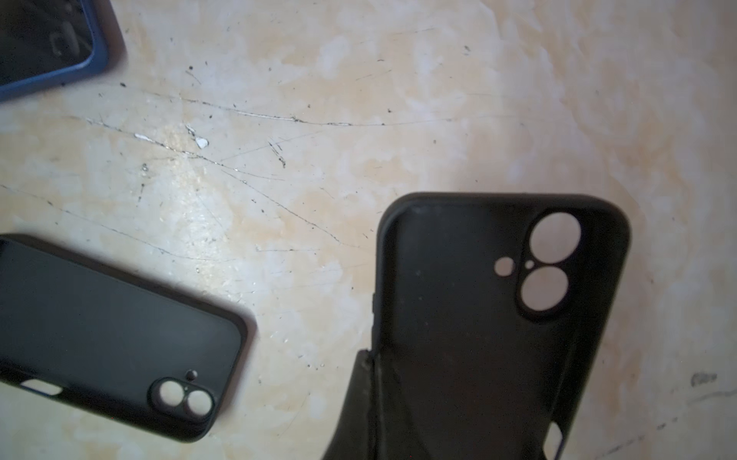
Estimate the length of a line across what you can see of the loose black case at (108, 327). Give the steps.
Physical size ≈ 8.0 cm
Edge pixels: (79, 408), (129, 272)
Size in the image = √((129 - 79)² + (408 - 272)²) = 145 px
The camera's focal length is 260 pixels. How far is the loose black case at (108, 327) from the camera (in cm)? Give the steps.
Depth = focal length · physical size / size in the image = 260 · 8.0 / 145 = 14.3 cm
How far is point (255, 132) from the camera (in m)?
0.16
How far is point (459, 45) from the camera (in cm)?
16.3
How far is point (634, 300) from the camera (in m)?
0.18
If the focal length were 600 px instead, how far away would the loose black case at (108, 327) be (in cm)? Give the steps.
Depth = focal length · physical size / size in the image = 600 · 8.0 / 145 = 33.1 cm
